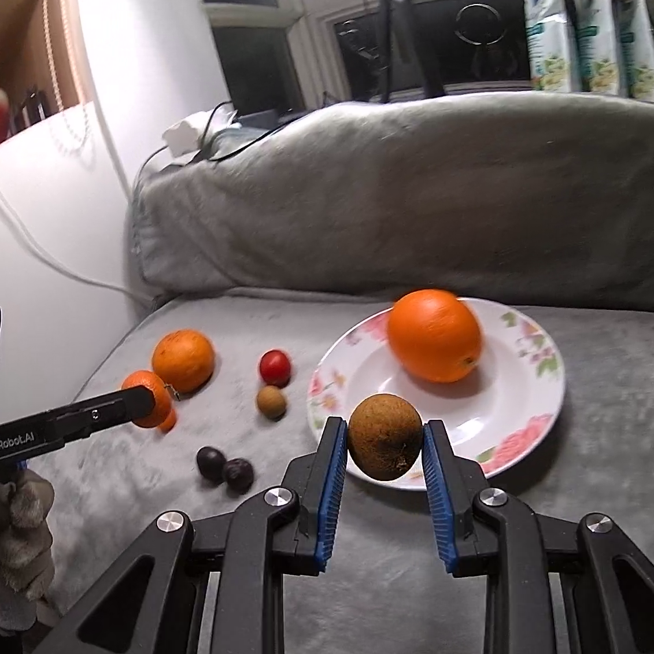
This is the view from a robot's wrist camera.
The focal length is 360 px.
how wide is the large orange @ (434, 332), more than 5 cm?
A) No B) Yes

B

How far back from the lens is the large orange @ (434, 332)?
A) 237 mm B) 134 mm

A

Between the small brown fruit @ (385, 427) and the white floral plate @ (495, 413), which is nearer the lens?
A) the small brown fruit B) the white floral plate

A

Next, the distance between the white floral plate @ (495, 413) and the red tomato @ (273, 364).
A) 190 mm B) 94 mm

A

